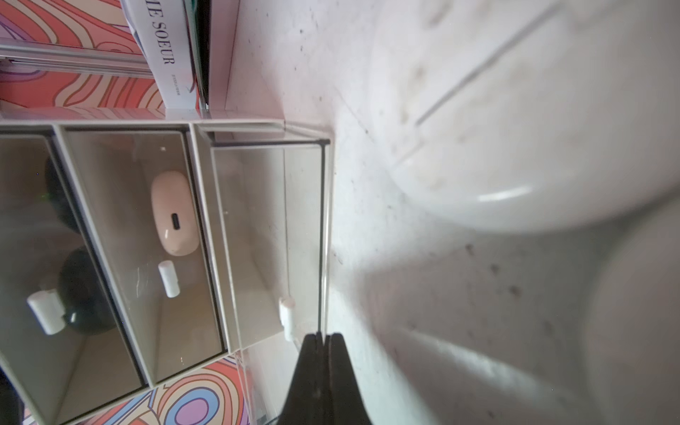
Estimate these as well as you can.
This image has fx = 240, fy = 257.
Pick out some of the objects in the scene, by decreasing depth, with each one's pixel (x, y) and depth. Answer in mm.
1. white book: [159, 27], 224 mm
2. white glossy ceramic object: [174, 212], 130 mm
3. white glossy ceramic object: [167, 270], 129 mm

